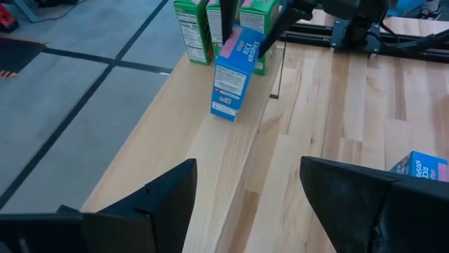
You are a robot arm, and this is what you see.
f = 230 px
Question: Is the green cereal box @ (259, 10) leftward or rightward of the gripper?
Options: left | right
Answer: right

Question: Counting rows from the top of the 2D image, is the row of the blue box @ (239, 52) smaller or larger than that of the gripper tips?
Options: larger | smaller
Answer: smaller

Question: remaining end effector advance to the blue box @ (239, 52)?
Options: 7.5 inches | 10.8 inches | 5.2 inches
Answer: 7.5 inches

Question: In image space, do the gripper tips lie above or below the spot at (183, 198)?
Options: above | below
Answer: above

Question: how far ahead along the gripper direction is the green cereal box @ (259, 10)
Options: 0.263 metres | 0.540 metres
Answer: 0.263 metres

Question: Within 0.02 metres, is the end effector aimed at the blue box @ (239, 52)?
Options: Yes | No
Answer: No

